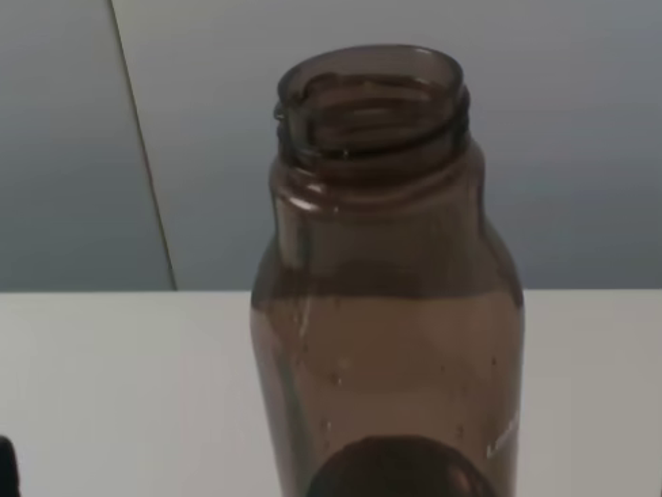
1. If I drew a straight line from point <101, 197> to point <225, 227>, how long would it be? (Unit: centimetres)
~9.6 centimetres
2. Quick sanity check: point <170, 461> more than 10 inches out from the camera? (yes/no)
yes
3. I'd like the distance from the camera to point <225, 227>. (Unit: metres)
Point <225, 227> sits about 0.629 metres away.
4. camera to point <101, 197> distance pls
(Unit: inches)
It's 24.5 inches away.
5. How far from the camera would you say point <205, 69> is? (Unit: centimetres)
About 55.6 centimetres.
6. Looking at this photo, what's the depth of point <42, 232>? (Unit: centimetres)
It's about 64.7 centimetres away.
